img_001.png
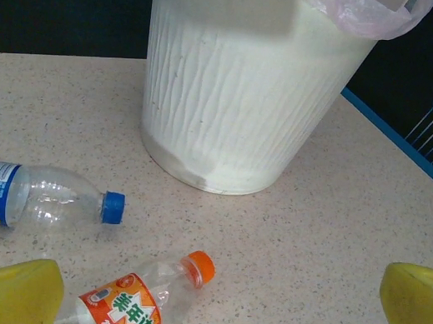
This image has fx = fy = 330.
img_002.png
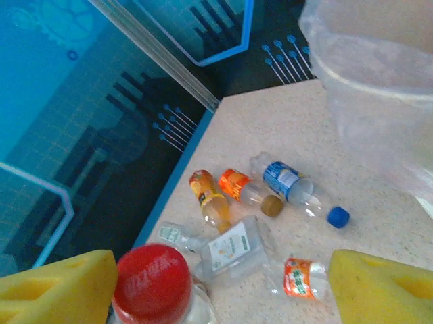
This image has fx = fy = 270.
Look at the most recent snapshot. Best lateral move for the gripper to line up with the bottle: right.
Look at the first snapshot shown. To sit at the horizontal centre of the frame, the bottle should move right.
